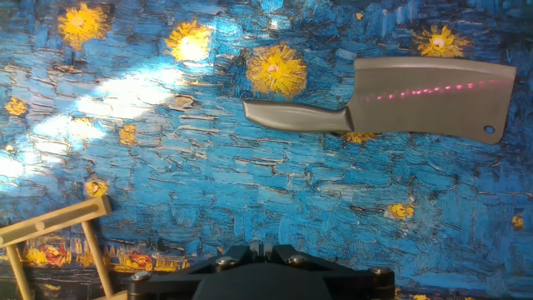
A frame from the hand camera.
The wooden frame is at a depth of 41.8 centimetres.
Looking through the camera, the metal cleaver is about 40.8 centimetres away.
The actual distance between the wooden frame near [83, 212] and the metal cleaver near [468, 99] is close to 43.8 centimetres.
